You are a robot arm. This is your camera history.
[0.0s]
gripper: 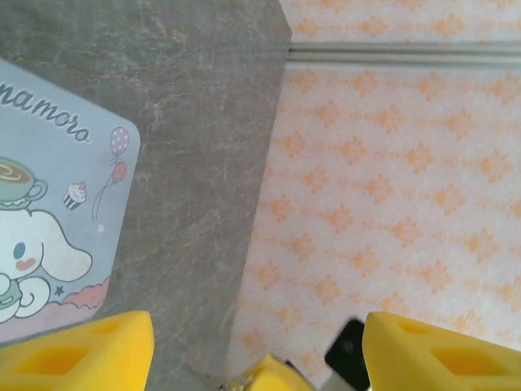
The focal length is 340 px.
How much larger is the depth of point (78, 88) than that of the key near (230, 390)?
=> Estimated 80 millimetres.
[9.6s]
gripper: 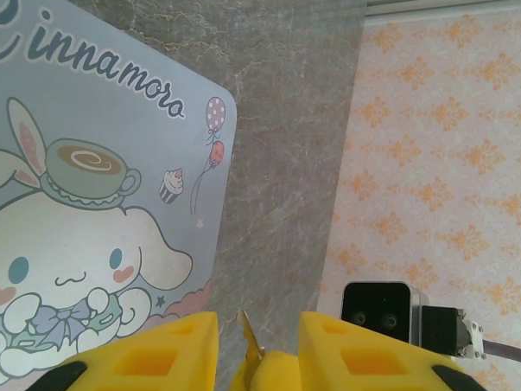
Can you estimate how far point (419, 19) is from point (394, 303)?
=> About 621 millimetres apart.
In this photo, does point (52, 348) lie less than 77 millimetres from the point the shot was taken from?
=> no
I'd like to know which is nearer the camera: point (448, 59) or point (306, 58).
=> That's point (306, 58).
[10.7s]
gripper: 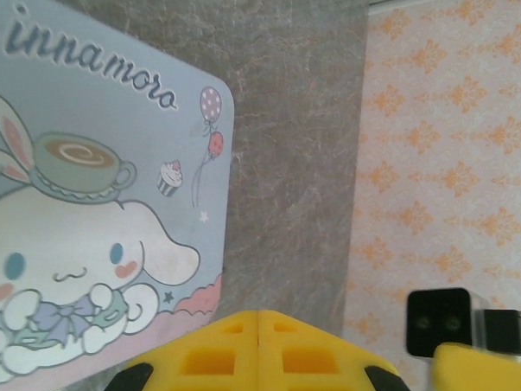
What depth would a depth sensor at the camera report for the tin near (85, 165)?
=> The camera is 116 millimetres from the tin near (85, 165).
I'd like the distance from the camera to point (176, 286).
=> It's 158 millimetres away.
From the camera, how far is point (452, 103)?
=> 580 millimetres from the camera.
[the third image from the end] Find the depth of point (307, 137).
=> About 726 millimetres from the camera.
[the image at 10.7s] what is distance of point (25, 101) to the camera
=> Around 99 millimetres.
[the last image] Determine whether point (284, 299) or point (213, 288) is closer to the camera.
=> It looks like point (213, 288) is nearer.
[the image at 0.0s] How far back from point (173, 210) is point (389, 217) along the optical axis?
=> About 244 millimetres.
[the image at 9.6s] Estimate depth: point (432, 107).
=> Looks like 607 millimetres.
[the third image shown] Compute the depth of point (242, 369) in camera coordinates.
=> 62 millimetres from the camera.
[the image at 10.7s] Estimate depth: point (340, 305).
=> 587 millimetres.
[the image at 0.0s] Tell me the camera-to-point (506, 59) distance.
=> 604 millimetres, roughly.
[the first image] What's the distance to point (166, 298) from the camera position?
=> The depth is 424 millimetres.
